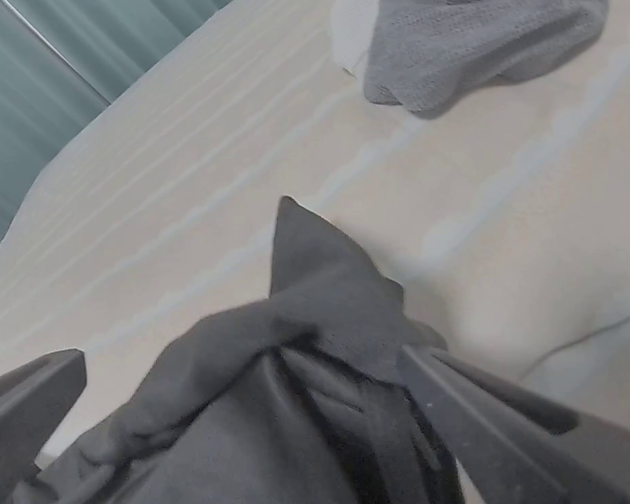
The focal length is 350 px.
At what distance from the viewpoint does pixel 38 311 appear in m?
0.349

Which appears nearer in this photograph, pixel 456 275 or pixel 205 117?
pixel 456 275

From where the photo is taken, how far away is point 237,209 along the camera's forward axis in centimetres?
25.5

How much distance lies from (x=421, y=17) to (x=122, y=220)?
0.347 meters

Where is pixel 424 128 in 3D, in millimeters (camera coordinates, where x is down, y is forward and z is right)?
(-71, 203, 68)

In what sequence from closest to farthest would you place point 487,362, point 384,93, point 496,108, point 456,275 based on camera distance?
point 487,362
point 456,275
point 496,108
point 384,93

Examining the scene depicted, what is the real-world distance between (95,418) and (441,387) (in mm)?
231

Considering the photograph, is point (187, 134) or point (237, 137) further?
point (187, 134)

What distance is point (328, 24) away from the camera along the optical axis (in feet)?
1.166

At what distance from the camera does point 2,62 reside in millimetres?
907

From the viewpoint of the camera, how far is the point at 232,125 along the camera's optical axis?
1.113ft

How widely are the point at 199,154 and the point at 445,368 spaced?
321 mm

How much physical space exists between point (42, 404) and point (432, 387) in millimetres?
94

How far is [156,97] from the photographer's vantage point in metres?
0.610

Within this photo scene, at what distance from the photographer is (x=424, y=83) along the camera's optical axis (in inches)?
7.21

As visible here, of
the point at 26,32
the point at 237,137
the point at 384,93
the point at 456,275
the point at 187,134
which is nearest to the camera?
the point at 456,275

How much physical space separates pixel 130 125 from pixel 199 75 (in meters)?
0.197

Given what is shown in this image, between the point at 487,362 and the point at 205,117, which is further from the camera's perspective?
the point at 205,117

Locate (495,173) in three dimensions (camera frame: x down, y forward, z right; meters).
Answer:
(-0.035, 0.165, 0.089)

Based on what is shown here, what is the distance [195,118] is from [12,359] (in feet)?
1.254

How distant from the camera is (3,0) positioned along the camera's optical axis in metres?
0.743

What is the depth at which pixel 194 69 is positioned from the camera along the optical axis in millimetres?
567

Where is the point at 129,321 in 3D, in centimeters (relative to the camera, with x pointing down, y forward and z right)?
(5.8, 24.8, -14.0)
